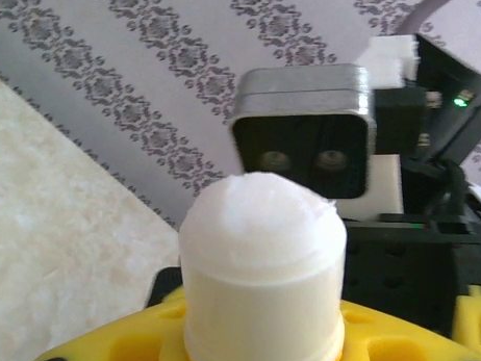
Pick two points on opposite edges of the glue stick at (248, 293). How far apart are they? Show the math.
Physical size ≈ 2.2 cm
Endpoints: (184, 293), (340, 293)
Apparent size = 340 − 184 = 156 px
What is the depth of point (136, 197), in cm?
65.6
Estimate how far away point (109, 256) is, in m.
0.524
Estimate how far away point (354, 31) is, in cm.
60.9
